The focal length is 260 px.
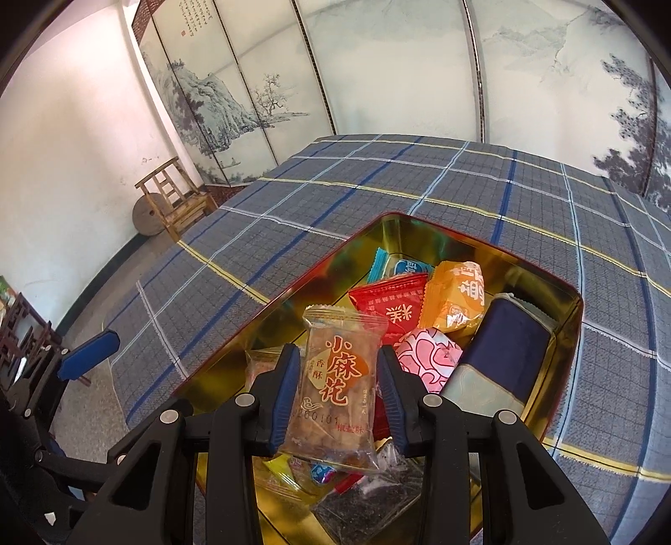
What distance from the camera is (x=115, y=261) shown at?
6.883 feet

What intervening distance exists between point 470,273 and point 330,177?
13.16 inches

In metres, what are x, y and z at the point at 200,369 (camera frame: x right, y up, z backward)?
(-0.090, -0.056, -0.147)

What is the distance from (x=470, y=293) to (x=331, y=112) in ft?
2.767

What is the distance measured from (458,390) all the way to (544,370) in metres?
0.074

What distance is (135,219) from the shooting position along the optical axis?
6.824 feet

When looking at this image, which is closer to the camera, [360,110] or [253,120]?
[360,110]

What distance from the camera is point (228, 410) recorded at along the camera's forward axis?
7.1 centimetres

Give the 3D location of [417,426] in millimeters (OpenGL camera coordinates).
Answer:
(25, -44, -69)

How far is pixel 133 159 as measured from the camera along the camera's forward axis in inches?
73.27

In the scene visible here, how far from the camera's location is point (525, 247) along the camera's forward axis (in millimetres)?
212

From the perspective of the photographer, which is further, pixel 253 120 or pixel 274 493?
pixel 253 120

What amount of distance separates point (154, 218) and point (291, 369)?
289.4 centimetres

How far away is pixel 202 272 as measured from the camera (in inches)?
12.50

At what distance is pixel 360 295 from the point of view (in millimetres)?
191

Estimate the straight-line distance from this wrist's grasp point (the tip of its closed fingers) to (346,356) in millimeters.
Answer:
10

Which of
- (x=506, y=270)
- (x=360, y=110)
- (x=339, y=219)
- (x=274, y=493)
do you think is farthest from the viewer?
(x=360, y=110)

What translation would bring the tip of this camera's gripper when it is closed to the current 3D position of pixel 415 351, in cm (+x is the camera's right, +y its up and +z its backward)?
(4.1, 0.0, -0.2)

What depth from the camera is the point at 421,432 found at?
67 millimetres

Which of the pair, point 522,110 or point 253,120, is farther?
point 253,120

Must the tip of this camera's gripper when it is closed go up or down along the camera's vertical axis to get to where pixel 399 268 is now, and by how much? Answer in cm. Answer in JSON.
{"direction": "up", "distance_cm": 4.9}

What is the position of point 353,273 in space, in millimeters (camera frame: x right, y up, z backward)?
(14, 9, -217)

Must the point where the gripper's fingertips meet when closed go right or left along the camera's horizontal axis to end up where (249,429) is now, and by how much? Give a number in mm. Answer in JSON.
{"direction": "left", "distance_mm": 28}

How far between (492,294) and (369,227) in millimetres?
117

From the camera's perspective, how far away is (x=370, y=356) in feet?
0.449

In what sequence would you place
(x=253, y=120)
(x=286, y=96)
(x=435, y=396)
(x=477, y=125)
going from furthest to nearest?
(x=253, y=120), (x=286, y=96), (x=477, y=125), (x=435, y=396)

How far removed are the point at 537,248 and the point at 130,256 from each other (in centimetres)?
327.1
